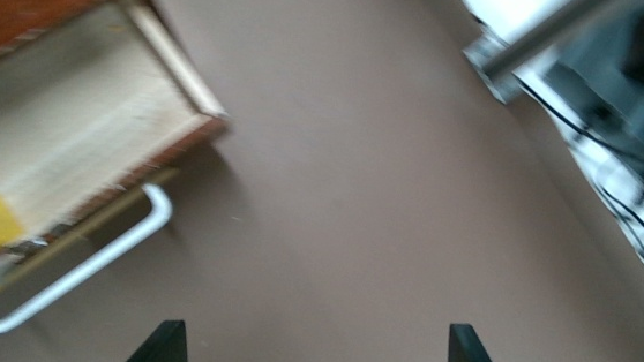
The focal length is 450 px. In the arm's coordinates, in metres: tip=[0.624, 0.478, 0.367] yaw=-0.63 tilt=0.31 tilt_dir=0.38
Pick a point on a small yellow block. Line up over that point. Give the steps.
Small yellow block: pixel (0, 228)
Going straight down, the gripper lands at: (288, 268)
Gap right in the image ~ -0.223 m
Gap up in the image ~ 0.046 m
Image right, in the arm's axes = (cos(yaw), sin(yaw)) = (cos(-0.63), sin(-0.63)) = (0.808, -0.589)
Image up, in the arm's axes = (-sin(yaw), cos(yaw)) = (0.589, 0.808)
Move = gap right * image right + gap up * image up = -0.223 * (0.808, -0.589) + 0.046 * (0.589, 0.808) = (-0.153, 0.169) m
Target = tip + move = (0.624, 0.478) + (-0.153, 0.169) = (0.471, 0.647) m
Length of the move = sqrt((-0.153)**2 + 0.169**2) = 0.228 m
Lined up to begin with (within 0.02 m)? 0.228 >= 0.02, so no
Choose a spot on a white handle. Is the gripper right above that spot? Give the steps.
White handle: pixel (75, 277)
Going straight down, the gripper lands at: (288, 268)
Gap right in the image ~ -0.171 m
Gap up in the image ~ 0.008 m (measured parallel to the ground, though from here the point appears below the landing spot)
Image right, in the arm's axes = (cos(yaw), sin(yaw)) = (cos(-0.63), sin(-0.63)) = (0.808, -0.589)
Image up, in the arm's axes = (-sin(yaw), cos(yaw)) = (0.589, 0.808)
Move = gap right * image right + gap up * image up = -0.171 * (0.808, -0.589) + 0.008 * (0.589, 0.808) = (-0.133, 0.107) m
Target = tip + move = (0.624, 0.478) + (-0.133, 0.107) = (0.491, 0.585) m
Length of the move = sqrt((-0.133)**2 + 0.107**2) = 0.171 m
Lined up (within 0.02 m)? 0.171 >= 0.02, so no
